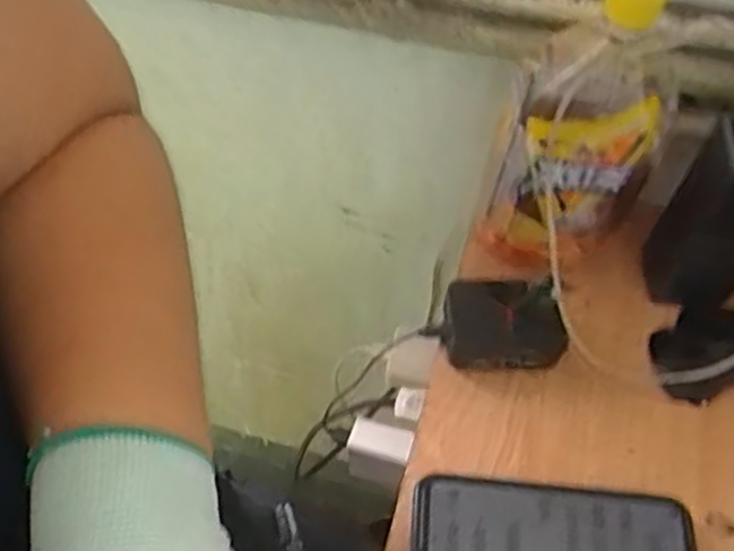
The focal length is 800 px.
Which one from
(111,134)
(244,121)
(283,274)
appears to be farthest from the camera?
(283,274)

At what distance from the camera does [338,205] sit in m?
0.772

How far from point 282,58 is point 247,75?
0.036 m

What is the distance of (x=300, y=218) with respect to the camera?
0.788 metres

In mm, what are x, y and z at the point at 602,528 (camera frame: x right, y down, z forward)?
(139, 153, 475)

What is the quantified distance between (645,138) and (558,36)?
8.7cm

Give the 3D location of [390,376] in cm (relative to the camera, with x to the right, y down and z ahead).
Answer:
(1.7, 8.3, 64.3)

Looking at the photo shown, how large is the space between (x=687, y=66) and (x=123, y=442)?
18.70 inches

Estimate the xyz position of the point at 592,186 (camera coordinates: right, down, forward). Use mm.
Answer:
(139, -52, 544)

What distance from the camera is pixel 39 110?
0.288 meters

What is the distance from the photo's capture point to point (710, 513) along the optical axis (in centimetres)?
50.6

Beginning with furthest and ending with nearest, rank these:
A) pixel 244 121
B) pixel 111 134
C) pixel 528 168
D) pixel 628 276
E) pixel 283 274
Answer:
pixel 283 274
pixel 244 121
pixel 628 276
pixel 528 168
pixel 111 134

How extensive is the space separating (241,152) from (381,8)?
8.07 inches

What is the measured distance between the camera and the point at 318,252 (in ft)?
2.679

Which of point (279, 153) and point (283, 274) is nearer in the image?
point (279, 153)

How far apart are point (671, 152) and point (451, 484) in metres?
0.299

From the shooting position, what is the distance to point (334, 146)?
0.712 meters

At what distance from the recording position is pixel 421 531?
47.4cm

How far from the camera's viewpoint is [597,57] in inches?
21.89

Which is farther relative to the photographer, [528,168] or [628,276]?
[628,276]

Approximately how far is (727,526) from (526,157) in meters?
0.261

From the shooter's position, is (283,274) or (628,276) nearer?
(628,276)

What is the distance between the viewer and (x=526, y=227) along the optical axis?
0.579 m
